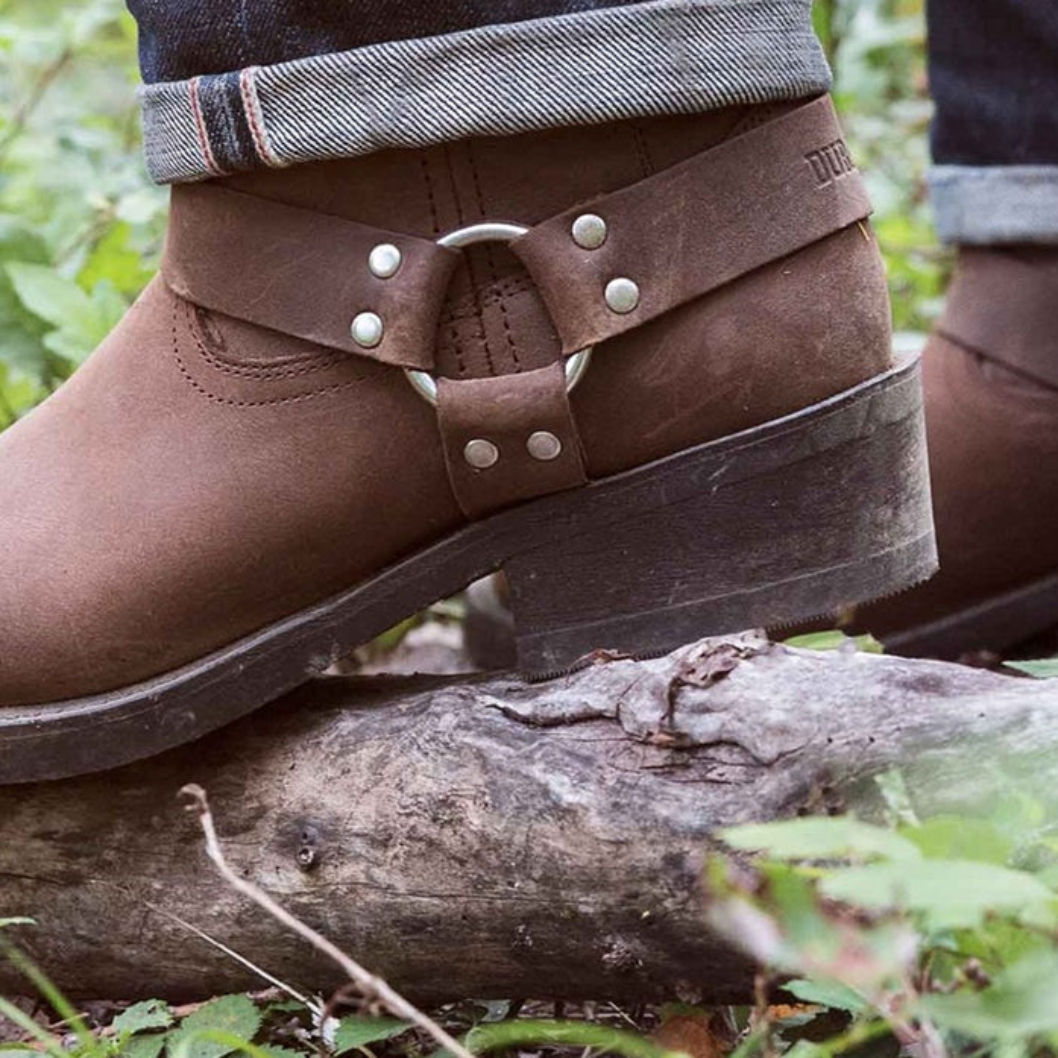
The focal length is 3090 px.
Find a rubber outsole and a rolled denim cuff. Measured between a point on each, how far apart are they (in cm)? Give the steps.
Rubber outsole: pixel (553, 556), depth ~ 74.6 cm
Rolled denim cuff: pixel (491, 84), depth ~ 70.7 cm
Gap in the image plane ~ 11.2 cm
Depth gap = 74.6 - 70.7 = 3.9 cm
Straight-line distance = sqrt(gap in the image plane**2 + depth gap**2) = sqrt(11.2**2 + 3.9**2) = 11.9 cm
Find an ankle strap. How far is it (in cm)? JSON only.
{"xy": [560, 255], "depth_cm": 72.3}
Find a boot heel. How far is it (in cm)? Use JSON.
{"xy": [735, 535], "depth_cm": 74.5}
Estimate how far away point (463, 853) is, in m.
0.70
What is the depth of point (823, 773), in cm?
66.7
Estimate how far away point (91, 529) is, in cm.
74.5
